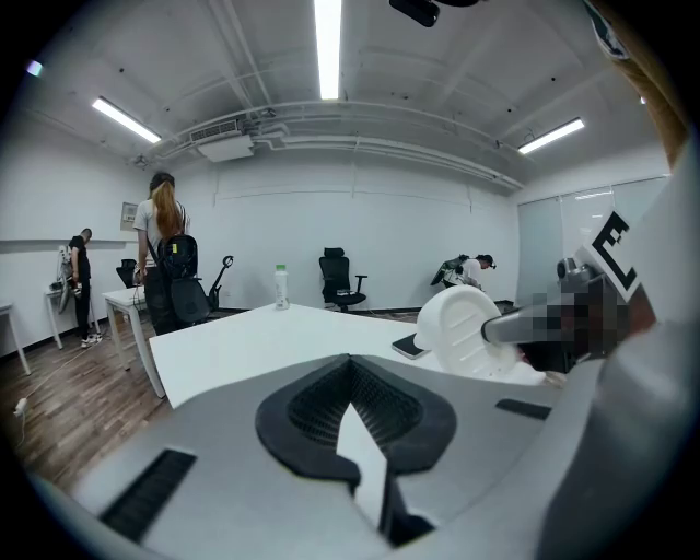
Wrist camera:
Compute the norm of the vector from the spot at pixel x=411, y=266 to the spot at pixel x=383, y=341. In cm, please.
269 centimeters.
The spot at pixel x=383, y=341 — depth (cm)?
43 centimeters.
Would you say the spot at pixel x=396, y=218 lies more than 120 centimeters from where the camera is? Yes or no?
Yes.
